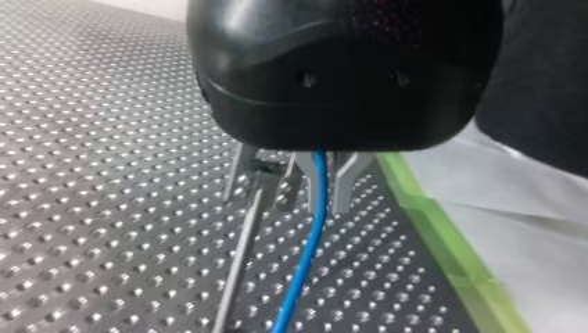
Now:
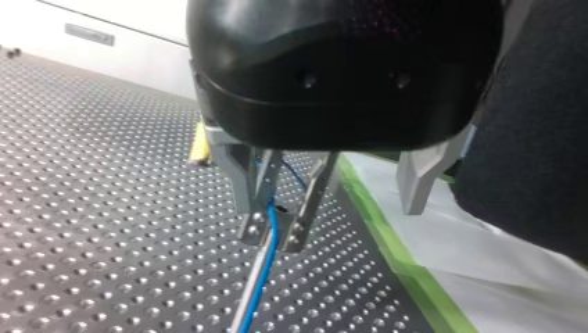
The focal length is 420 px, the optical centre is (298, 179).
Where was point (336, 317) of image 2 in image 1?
[340, 255]
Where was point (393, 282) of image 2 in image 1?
[400, 217]
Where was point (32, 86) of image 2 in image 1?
[27, 22]
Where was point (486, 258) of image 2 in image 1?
[501, 186]
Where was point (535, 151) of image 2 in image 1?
[564, 69]
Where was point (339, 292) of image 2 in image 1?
[345, 230]
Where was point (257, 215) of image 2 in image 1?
[241, 178]
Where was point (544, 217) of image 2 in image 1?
[567, 139]
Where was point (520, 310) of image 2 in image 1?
[532, 239]
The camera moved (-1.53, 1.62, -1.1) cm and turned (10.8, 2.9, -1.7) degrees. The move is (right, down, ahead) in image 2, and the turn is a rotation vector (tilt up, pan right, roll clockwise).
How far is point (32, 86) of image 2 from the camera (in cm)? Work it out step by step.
Match in image 1: (27, 22)
Lens distortion: small
With the camera's turn undone = (27, 22) rotated by (-10.8, -2.9, 1.7) degrees = (15, 96)
Disparity in x = 15 - 32 = -17 px
Pixels from centre = 15 - 298 = -283 px
Depth = (focal length * move right - pixels from centre * move ahead) / disparity = (420 * (-1.53) - (-283) * (-1.1)) / (-17) = (-642.6 - 311.3) / (-17) = -953.9 / (-17) = 56.1 cm
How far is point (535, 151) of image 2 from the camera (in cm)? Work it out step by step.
Match in image 1: (564, 69)
Lens distortion: small
With the camera's turn undone = (564, 69) rotated by (-10.8, -2.9, 1.7) degrees = (530, 160)
Disparity in y = 160 - 151 = 9 px, too small to triangulate
Estimated depth ≈ 74.8 cm
